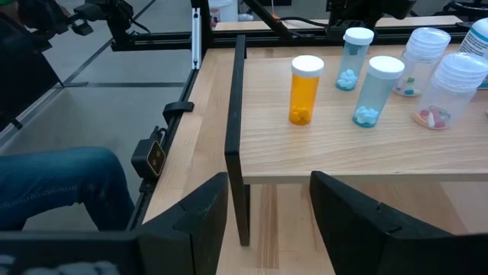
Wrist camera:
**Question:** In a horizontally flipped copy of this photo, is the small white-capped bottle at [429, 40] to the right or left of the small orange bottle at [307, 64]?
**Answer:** Left

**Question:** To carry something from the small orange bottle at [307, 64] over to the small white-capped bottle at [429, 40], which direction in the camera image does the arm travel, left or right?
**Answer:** Right

